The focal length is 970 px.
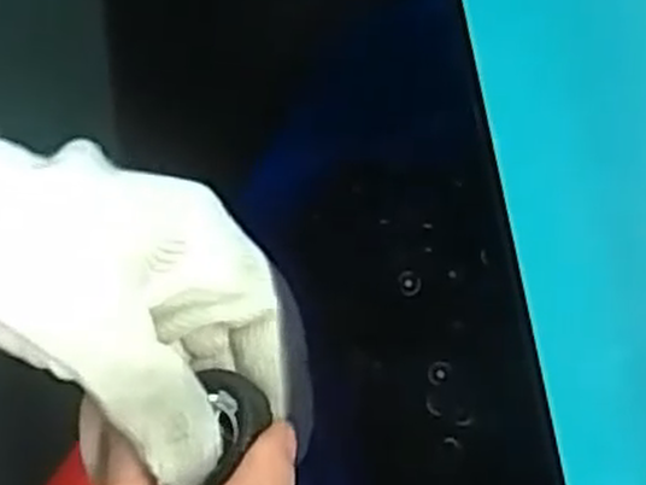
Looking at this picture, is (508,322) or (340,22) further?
(508,322)

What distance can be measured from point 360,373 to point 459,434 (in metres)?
0.107

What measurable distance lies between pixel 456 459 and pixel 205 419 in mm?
612

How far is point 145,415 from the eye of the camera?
0.278 m

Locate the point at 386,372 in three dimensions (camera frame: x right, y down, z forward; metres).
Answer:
(0.059, 0.119, 0.898)

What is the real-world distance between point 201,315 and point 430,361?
61.6cm

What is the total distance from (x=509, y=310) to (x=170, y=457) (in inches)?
24.74

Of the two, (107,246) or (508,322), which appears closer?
(107,246)

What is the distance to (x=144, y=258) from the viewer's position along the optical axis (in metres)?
0.282

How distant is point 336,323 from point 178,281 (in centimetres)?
63.4

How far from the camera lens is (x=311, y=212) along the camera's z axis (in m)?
0.924

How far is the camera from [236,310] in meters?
0.294

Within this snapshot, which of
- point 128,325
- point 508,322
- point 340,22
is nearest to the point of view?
point 128,325

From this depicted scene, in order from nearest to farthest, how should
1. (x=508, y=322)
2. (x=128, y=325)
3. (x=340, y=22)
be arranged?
1. (x=128, y=325)
2. (x=340, y=22)
3. (x=508, y=322)

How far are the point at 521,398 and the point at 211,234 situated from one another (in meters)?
0.621

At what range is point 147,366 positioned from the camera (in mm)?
279

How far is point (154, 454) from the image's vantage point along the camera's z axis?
278 millimetres

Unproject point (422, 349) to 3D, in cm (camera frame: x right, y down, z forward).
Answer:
(9.2, 9.8, 89.3)

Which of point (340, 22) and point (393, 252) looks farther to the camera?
point (393, 252)

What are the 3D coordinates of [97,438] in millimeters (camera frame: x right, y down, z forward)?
(-69, 60, 312)

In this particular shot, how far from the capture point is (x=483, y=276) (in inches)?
34.57

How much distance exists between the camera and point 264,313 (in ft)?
0.968

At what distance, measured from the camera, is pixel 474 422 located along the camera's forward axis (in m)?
0.865
